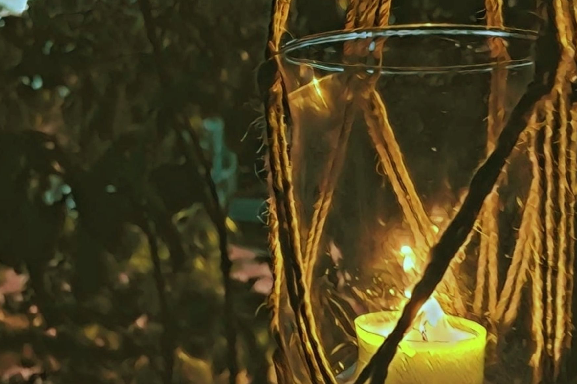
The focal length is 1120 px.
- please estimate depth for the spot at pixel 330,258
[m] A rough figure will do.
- Approx. 0.47 m
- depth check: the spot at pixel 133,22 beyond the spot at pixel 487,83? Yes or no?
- Yes
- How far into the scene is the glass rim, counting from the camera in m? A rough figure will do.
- Approx. 0.43 m
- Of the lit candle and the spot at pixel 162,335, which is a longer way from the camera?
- The spot at pixel 162,335
